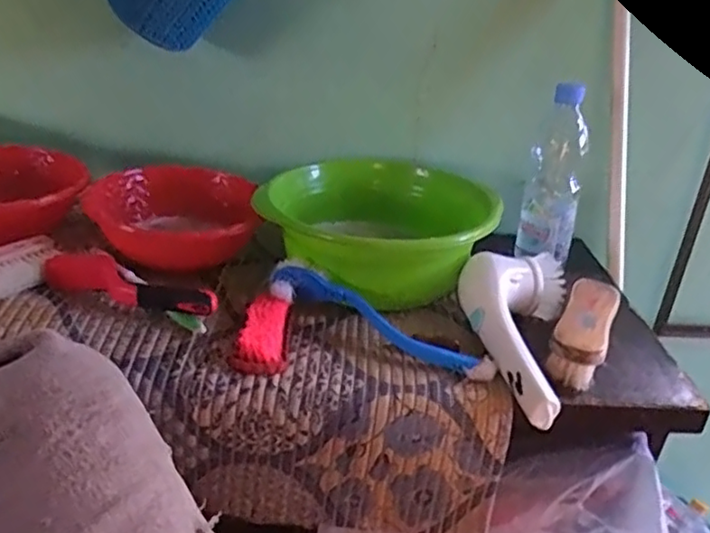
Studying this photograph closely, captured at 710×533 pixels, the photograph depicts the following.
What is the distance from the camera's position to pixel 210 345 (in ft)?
2.025

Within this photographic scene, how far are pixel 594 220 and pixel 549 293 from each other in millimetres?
297

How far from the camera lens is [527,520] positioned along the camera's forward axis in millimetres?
654

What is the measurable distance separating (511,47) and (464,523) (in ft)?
2.075

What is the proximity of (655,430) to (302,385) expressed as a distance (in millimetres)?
356

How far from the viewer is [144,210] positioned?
79.6 centimetres

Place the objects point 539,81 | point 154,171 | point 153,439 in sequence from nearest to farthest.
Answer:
point 153,439
point 154,171
point 539,81

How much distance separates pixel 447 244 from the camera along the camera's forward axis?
26.14 inches

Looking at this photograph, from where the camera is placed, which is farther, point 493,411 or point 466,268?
point 466,268

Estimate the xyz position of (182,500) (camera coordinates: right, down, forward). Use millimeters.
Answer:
(-124, 168, 460)

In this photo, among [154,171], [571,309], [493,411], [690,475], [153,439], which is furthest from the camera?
[690,475]

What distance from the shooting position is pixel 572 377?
2.018 feet

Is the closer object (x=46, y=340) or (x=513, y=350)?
(x=46, y=340)

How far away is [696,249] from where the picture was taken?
957 mm

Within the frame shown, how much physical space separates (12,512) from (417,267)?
0.420 meters

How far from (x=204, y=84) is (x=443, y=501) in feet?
3.413

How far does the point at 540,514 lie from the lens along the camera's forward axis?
650mm

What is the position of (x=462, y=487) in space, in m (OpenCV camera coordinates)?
(0.101, 0.209, 0.605)

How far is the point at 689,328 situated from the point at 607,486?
1.554 feet

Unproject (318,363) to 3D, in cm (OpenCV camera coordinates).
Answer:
(-3.5, 9.3, 61.4)

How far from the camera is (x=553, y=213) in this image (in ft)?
2.589

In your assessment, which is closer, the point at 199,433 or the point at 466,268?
the point at 199,433

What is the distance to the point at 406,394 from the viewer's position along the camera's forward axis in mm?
588
